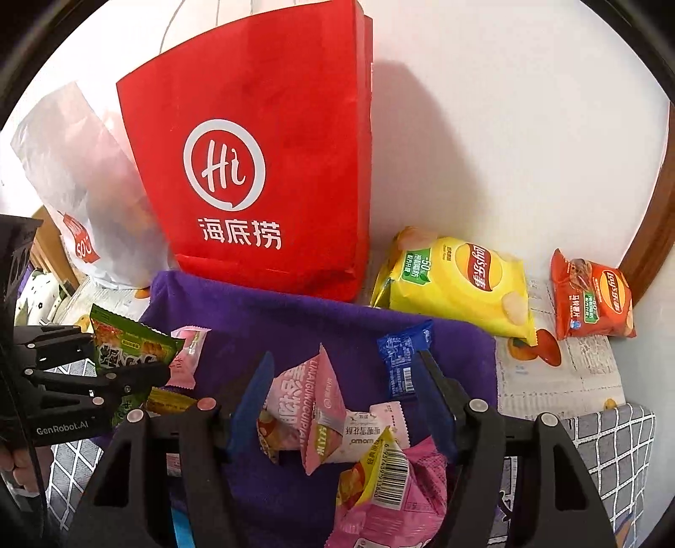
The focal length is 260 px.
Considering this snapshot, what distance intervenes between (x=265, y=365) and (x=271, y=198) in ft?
0.453

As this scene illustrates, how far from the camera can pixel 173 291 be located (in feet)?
0.818

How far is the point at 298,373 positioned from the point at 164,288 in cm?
20.9

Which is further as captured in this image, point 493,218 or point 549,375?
point 493,218

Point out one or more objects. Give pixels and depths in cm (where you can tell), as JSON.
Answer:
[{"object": "white bag", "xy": [84, 190]}, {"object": "small blue packet", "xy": [400, 358], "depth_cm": 20.1}, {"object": "tall red paper bag", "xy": [262, 168], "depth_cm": 17.4}, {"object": "yellow chips bag", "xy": [459, 287], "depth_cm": 24.1}, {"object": "green packet", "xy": [126, 345], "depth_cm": 12.1}, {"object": "orange chips bag", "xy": [590, 295]}]

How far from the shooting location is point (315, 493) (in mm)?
143

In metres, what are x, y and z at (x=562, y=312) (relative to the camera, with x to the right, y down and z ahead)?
(0.276, 0.031, 0.240)

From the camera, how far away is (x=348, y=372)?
0.705 ft

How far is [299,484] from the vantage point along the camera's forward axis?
0.148m

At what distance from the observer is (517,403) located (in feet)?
0.609

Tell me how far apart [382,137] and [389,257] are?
13.3cm

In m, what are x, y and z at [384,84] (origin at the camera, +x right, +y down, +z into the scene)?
(0.042, -0.204, 0.201)

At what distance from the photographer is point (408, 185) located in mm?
277

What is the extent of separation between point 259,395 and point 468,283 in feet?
0.740

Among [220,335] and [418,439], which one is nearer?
[418,439]

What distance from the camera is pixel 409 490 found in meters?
0.100

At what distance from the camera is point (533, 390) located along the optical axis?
194 millimetres

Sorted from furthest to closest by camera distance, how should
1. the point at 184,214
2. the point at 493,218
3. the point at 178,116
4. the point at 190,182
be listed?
1. the point at 493,218
2. the point at 184,214
3. the point at 190,182
4. the point at 178,116
